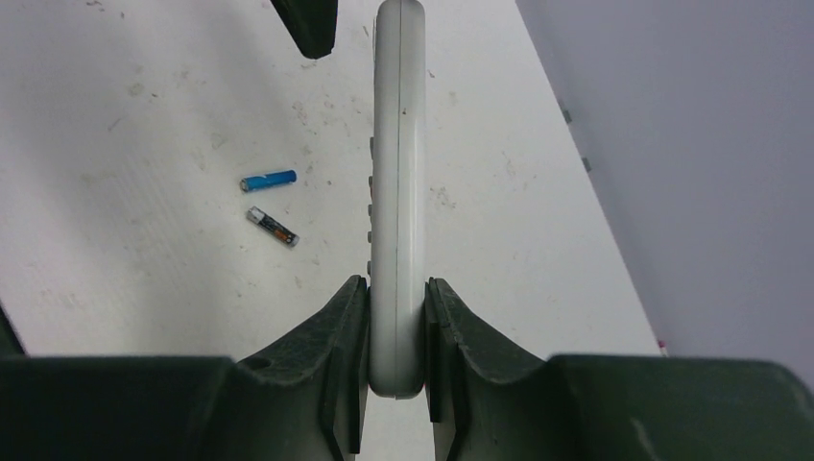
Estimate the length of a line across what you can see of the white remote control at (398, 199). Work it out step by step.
True span ≈ 1.6 cm
Endpoints: (371, 199), (424, 199)
Apparent span = 424 - 371 = 53 px
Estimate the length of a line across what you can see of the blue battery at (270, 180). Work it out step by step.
True span ≈ 4.3 cm
Endpoints: (240, 186), (296, 176)
Apparent span = √((296 - 240)² + (186 - 176)²) = 57 px
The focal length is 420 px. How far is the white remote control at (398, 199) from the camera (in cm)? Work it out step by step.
Distance = focal length · true span / apparent span = 420 · 1.6 / 53 = 12.7 cm
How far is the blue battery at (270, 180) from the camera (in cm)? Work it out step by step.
Distance = focal length · true span / apparent span = 420 · 4.3 / 57 = 31.7 cm
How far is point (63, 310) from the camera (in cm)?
23.0
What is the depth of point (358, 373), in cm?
10.8
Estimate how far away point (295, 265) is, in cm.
32.4
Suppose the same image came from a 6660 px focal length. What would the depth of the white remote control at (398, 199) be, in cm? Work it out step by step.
Distance = focal length · true span / apparent span = 6660 · 1.6 / 53 = 201.1 cm
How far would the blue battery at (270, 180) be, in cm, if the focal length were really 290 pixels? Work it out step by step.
Distance = focal length · true span / apparent span = 290 · 4.3 / 57 = 21.9 cm
